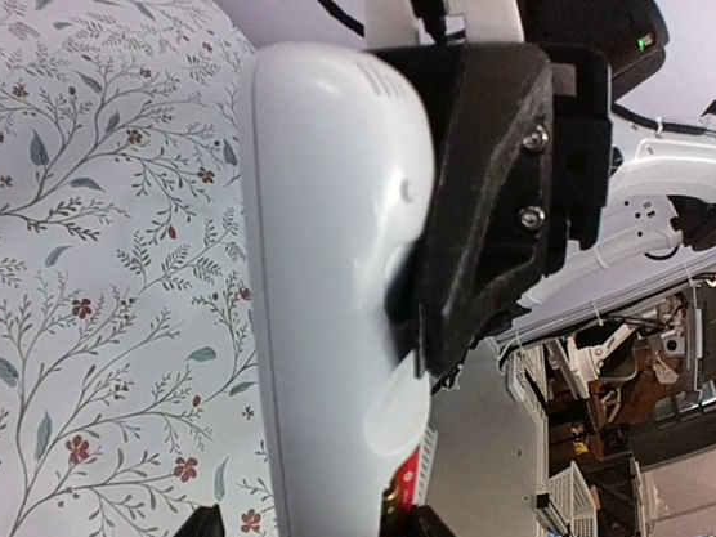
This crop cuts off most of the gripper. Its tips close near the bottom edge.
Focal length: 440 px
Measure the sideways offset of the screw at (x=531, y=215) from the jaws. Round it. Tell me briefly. Probably 2 inches right.
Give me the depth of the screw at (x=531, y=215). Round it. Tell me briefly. Estimated at 4 inches.
